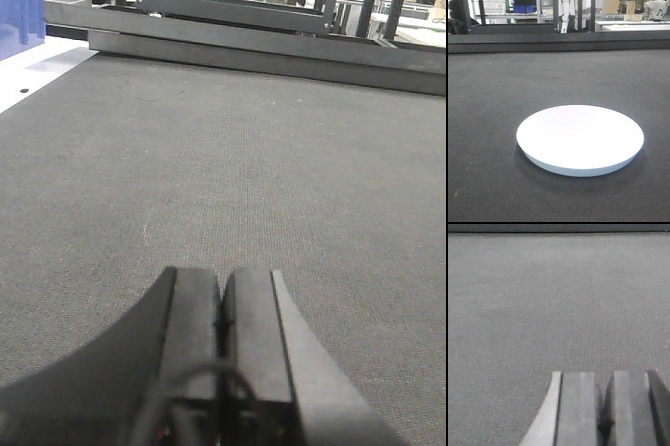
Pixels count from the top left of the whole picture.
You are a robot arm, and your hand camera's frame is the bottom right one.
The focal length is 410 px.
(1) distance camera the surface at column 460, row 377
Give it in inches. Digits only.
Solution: 17.1
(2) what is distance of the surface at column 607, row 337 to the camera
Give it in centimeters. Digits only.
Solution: 49.1
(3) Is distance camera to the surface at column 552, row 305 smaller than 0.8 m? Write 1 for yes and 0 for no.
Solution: 1
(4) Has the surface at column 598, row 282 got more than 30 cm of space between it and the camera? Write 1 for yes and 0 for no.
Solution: 1
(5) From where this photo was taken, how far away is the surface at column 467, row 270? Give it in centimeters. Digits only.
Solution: 71.7
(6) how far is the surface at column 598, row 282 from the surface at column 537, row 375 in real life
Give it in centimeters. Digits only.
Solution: 28.2
